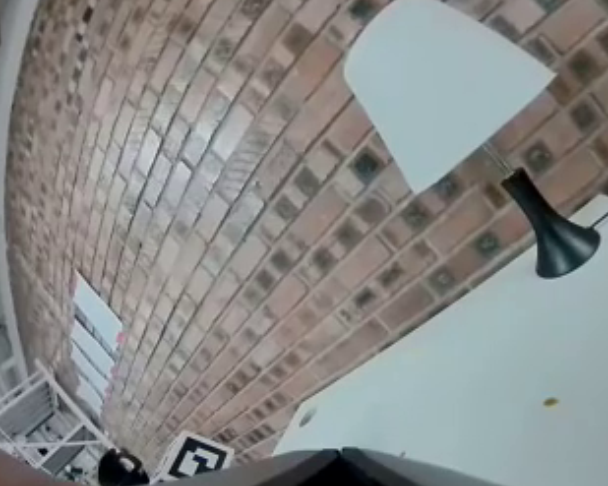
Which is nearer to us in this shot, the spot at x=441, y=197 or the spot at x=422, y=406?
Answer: the spot at x=422, y=406
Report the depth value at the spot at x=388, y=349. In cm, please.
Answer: 56.7 centimeters
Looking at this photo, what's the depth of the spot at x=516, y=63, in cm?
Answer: 22.9 centimeters
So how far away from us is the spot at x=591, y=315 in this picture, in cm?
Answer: 20.5 centimeters
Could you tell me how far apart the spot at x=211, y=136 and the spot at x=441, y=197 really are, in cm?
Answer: 47.2 centimeters
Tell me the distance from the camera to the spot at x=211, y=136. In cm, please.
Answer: 62.6 centimeters
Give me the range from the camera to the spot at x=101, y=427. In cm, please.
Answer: 164.8 centimeters
